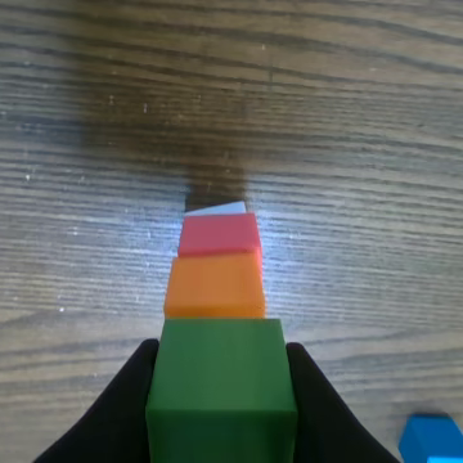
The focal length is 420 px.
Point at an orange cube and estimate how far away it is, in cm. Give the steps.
Location: (214, 288)
Edges: (169, 284), (261, 284)
Span in the image = 261 - 169 = 92 px
Actual span ≈ 2.5 cm
Depth = focal length * actual span / span in the image = 420 * 2.5 / 92 = 11.4 cm
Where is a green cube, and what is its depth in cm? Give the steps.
Location: (223, 413)
Edges: (151, 390), (292, 390)
Span in the image = 292 - 151 = 141 px
Actual span ≈ 2.6 cm
Depth = focal length * actual span / span in the image = 420 * 2.6 / 141 = 7.7 cm
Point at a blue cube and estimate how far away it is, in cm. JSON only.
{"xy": [434, 443], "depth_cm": 21.6}
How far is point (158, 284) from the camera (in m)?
0.193
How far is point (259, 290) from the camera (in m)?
0.113
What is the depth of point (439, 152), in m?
0.169
